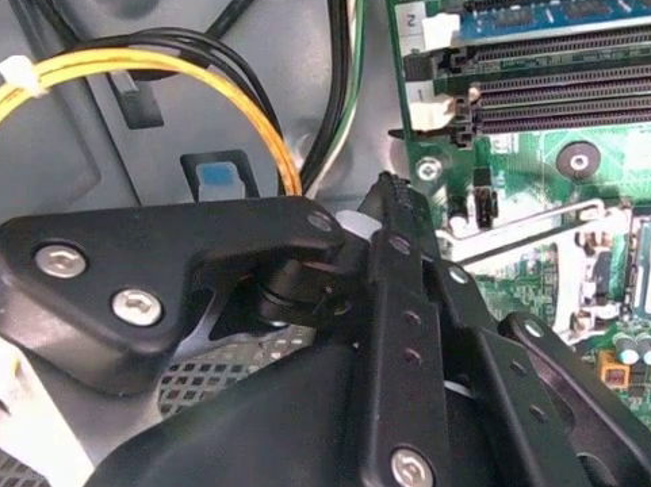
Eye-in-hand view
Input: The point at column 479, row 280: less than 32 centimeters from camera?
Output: yes
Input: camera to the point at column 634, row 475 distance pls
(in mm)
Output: 90 millimeters
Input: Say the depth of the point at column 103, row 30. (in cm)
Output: 17.7 centimeters
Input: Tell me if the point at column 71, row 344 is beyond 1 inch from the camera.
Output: yes
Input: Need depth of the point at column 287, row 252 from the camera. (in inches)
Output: 4.2 inches
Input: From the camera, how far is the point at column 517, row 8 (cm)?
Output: 12.4 centimeters
